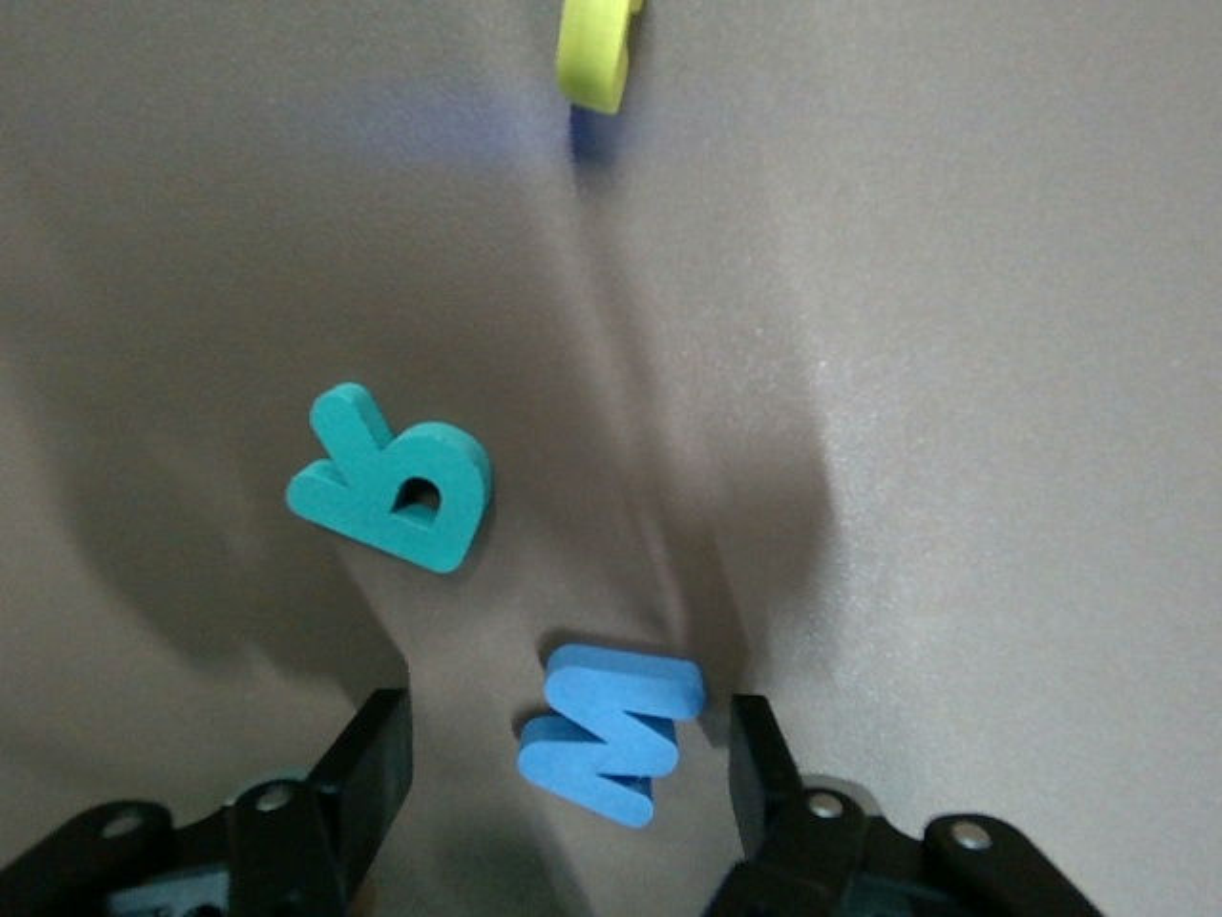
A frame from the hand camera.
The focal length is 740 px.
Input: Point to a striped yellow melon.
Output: Not in the image
Input: what depth is the teal letter at
Measure in centimetres. Roughly is fine. Digits only.
Output: 13
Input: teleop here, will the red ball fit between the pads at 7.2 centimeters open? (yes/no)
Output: No red ball visible
